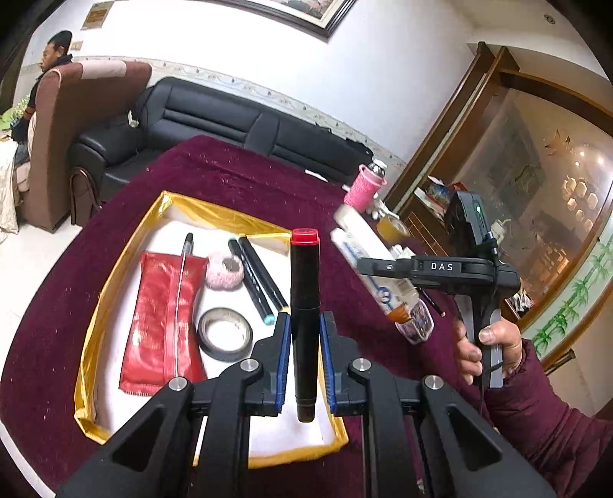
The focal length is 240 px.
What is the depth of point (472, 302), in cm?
20.3
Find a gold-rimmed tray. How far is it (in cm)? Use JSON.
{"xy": [126, 264], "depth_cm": 20.4}
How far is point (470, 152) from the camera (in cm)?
138.5
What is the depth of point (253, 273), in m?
0.307
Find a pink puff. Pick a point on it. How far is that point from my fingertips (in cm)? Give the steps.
Where the fingertips would meet: pixel (305, 319), depth ≈ 13.1 cm
Pink puff: pixel (224, 270), depth ≈ 27.1 cm
Forward = object depth - fingertip depth = 27.1 - 13.1 = 14.0 cm
Right of the fingertips ≈ -9.7 cm
Down from the fingertips ≈ -2.0 cm
Straight-line distance = √(forward² + right² + down²) = √(14.0² + (-9.7)² + (-2.0)²) = 17.1 cm
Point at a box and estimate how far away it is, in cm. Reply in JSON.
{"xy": [260, 421], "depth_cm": 18.0}
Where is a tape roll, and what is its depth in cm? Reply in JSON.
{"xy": [225, 334], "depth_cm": 23.4}
